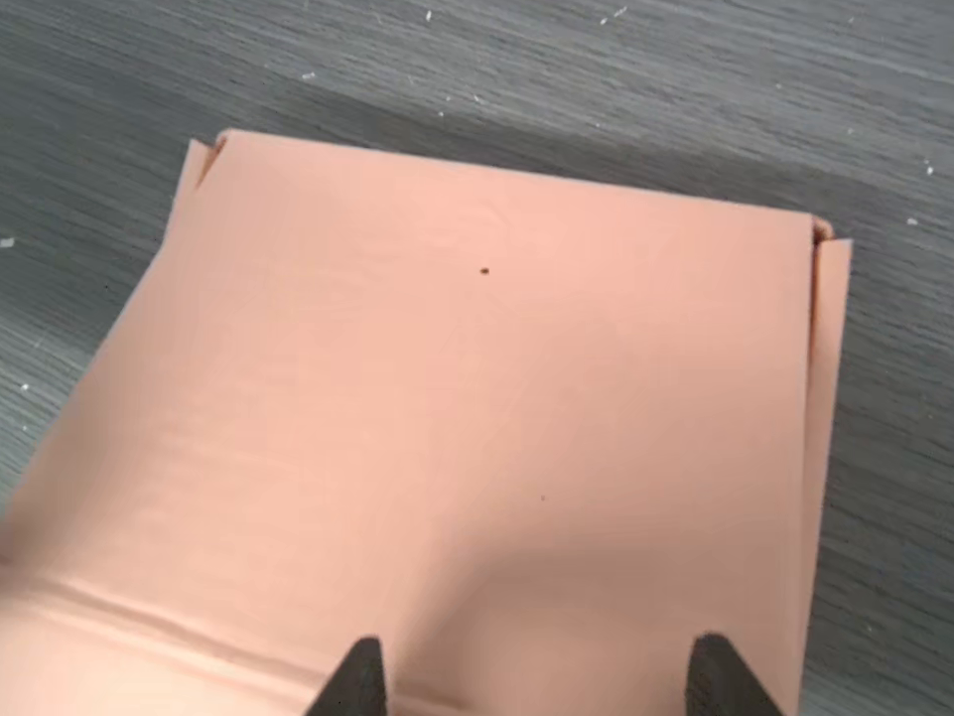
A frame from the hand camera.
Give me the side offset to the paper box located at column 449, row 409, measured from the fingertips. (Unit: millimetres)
left by 16 mm
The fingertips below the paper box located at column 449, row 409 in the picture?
yes
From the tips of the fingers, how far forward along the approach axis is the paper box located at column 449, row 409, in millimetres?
40 mm
